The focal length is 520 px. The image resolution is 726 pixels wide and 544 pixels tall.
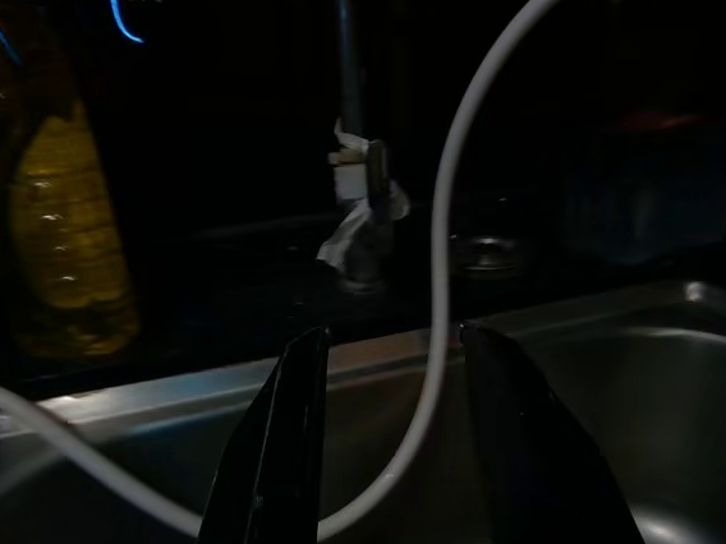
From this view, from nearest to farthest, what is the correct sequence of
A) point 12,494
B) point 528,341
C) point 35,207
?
point 12,494, point 35,207, point 528,341

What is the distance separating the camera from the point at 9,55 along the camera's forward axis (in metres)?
0.274

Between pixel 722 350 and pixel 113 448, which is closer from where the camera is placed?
pixel 113 448

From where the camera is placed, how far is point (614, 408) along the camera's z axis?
1.257 ft

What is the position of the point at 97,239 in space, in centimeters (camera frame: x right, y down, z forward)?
(-17.0, -2.1, 32.6)

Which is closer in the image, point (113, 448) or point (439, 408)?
point (113, 448)

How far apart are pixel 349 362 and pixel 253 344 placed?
0.212 feet

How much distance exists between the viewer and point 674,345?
36.7 cm

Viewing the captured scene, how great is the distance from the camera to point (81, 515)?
28.9 centimetres

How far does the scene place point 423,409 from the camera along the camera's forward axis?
34.2 centimetres

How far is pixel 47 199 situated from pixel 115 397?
0.426 ft

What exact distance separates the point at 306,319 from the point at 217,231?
0.102 m

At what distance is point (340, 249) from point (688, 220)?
10.87 inches

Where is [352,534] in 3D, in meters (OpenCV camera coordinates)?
(-0.008, 0.182, 0.359)

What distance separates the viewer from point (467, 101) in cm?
28.2

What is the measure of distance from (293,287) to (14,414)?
0.192 meters

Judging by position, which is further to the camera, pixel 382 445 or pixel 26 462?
pixel 382 445

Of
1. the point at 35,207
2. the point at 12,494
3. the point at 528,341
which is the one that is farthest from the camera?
the point at 528,341

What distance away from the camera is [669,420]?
1.229ft

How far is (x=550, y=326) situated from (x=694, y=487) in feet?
0.517

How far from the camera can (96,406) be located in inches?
12.21

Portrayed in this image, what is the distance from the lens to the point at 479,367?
0.095 meters

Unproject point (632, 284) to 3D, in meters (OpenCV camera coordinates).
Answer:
(0.202, 0.009, 0.390)
